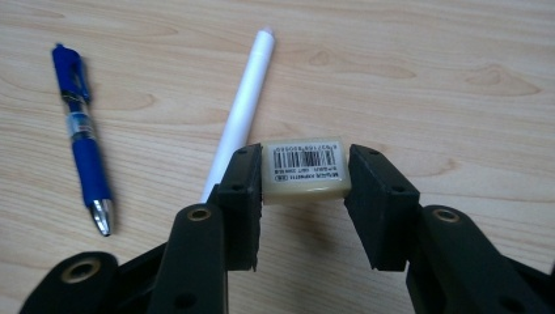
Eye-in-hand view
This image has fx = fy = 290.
Prompt: Width of the barcode label located at (308,169) please.
Response: 13 mm

Prompt: What's the physical length of the barcode label located at (308,169)?
Response: 23 mm

Prompt: Which is farther out, the barcode label located at (308,169) or the white pen located at (245,107)?
Response: the white pen

